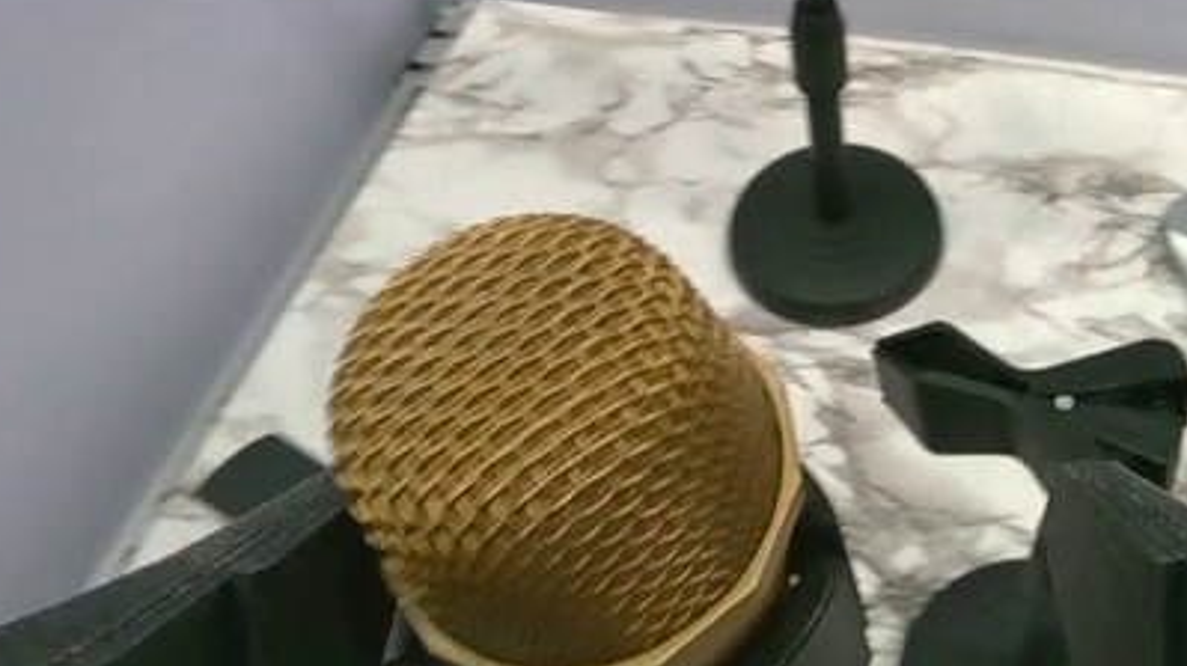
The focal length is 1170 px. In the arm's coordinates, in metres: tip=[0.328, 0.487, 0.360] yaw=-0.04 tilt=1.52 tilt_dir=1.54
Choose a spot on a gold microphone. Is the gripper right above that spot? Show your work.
Gold microphone: at (566, 462)
Going straight down, the gripper lands at: (721, 496)
Offset right in the picture ≈ -0.009 m
Offset up in the picture ≈ -0.015 m (as if seen from straight overhead; perspective puts the point's pixel above the landing spot)
Picture right, in the arm's axes = (cos(yaw), sin(yaw)) = (cos(-0.04), sin(-0.04)) = (0.999, -0.040)
Picture up, in the arm's axes = (-sin(yaw), cos(yaw)) = (0.040, 0.999)
Move = offset right × picture right + offset up × picture up = -0.009 × (0.999, -0.040) + (-0.015) × (0.040, 0.999) = (-0.010, -0.015) m
Goal = tip + move = (0.328, 0.487) + (-0.010, -0.015) = (0.318, 0.472) m
Distance to move = √((-0.010)² + (-0.015)²) = 0.018 m
Lined up (within 0.02 m)? 0.018 < 0.02, so yes
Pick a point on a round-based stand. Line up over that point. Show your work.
Round-based stand: at (858, 269)
Going straight down, the gripper lands at: (721, 496)
Offset right in the picture ≈ 0.013 m
Offset up in the picture ≈ 0.298 m
Picture right, in the arm's axes = (cos(yaw), sin(yaw)) = (cos(-0.04), sin(-0.04)) = (0.999, -0.040)
Picture up, in the arm's axes = (-sin(yaw), cos(yaw)) = (0.040, 0.999)
Move = offset right × picture right + offset up × picture up = 0.013 × (0.999, -0.040) + 0.298 × (0.040, 0.999) = (0.025, 0.297) m
Goal = tip + move = (0.328, 0.487) + (0.025, 0.297) = (0.353, 0.784) m
Distance to move = √(0.025² + 0.297²) = 0.298 m
Lined up already (within 0.02 m)? 0.298 ≥ 0.02, so no
